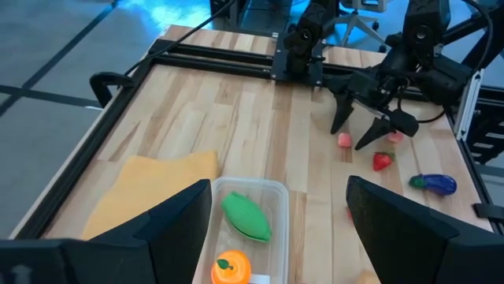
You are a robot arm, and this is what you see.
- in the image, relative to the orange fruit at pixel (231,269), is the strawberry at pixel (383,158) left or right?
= right
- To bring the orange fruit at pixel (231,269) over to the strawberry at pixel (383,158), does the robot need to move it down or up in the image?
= up
